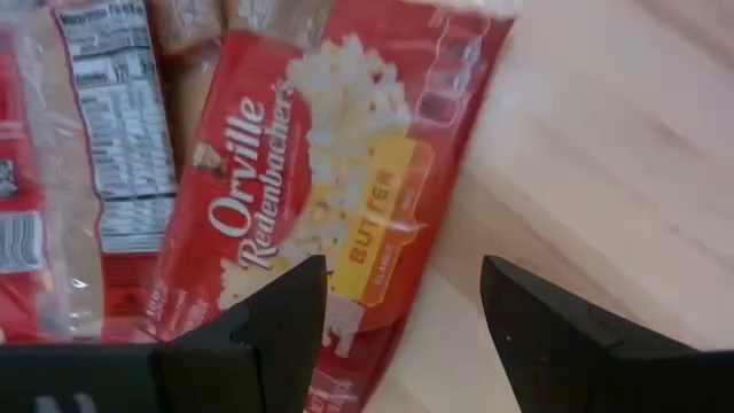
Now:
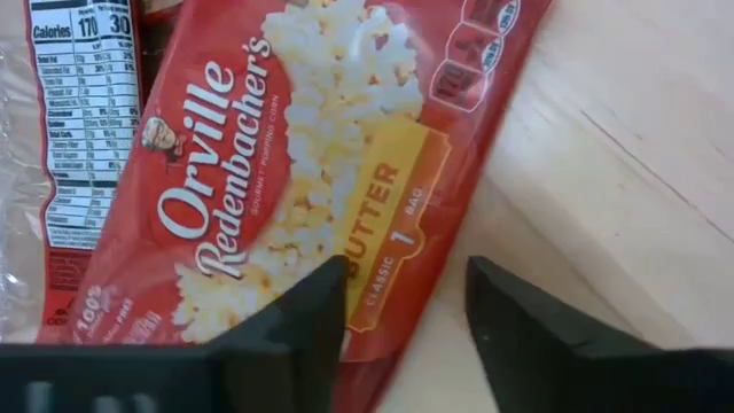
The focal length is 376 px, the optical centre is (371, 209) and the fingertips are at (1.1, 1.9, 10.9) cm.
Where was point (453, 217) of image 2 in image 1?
[439, 207]
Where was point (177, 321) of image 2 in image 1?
[221, 307]
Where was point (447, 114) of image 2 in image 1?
[430, 129]
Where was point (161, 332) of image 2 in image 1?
[209, 316]
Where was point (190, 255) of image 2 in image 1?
[234, 250]
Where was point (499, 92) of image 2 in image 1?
[469, 109]
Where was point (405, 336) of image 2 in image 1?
[406, 305]
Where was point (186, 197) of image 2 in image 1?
[232, 205]
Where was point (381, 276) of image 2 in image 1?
[385, 259]
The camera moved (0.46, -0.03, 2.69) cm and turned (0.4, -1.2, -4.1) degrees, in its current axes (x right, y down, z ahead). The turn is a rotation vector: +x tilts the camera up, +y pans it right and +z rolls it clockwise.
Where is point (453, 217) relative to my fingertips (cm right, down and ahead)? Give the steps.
Same point in image 1: (439, 207)
Lens distortion: small
With the camera's turn undone = (439, 207) rotated by (-0.4, 1.2, 4.1) degrees = (447, 215)
Disparity in x = 447 − 453 = -6 px, too small to triangulate
Depth ≈ 9.8 cm
Right of the camera = (x − centre x) × depth ÷ focal length = (453 − 371) × 9.8 ÷ 376 = 2.1 cm
Down from the camera = (y − centre y) × depth ÷ focal length = (217 − 209) × 9.8 ÷ 376 = 0.2 cm
Offset = (right, down, depth) − fingertips = (2.1, 0.2, 9.8) − (1.1, 1.9, 10.9) = (1.0, -1.7, -1.1) cm
Is that point where the fingertips would close? no
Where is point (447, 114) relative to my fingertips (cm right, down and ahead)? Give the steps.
Same point in image 1: (430, 129)
Lens distortion: small, but the parallax is too slight for a reliable depth
Depth ≈ 9.4 cm
Right of the camera = (x − centre x) × depth ÷ focal length = (447 − 371) × 9.4 ÷ 376 = 1.9 cm
Down from the camera = (y − centre y) × depth ÷ focal length = (114 − 209) × 9.4 ÷ 376 = -2.4 cm
Offset = (right, down, depth) − fingertips = (1.9, -2.4, 9.4) − (1.1, 1.9, 10.9) = (0.8, -4.3, -1.5) cm
Is that point where the fingertips would close? no
